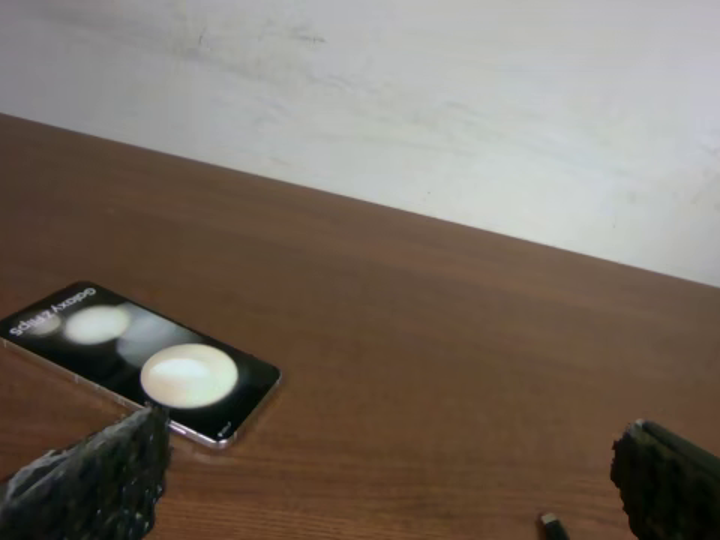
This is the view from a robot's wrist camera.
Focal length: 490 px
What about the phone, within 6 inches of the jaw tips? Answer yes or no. No
